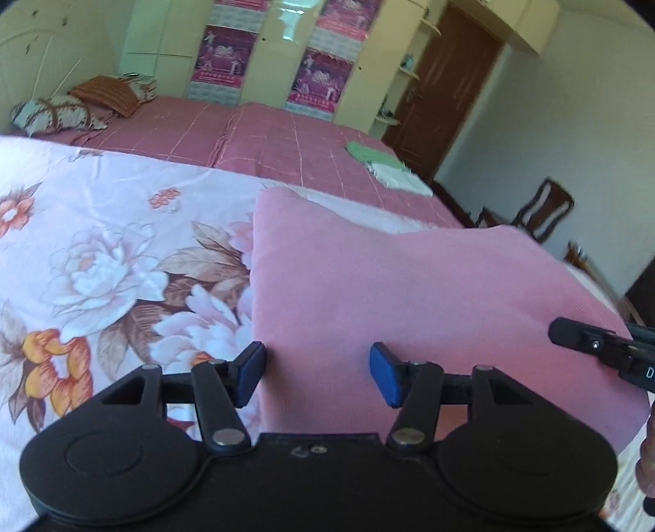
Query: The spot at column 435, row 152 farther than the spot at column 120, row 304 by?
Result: 274 cm.
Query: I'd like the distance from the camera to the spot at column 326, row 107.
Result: 208 cm.
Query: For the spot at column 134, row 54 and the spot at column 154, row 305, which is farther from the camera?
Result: The spot at column 134, row 54.
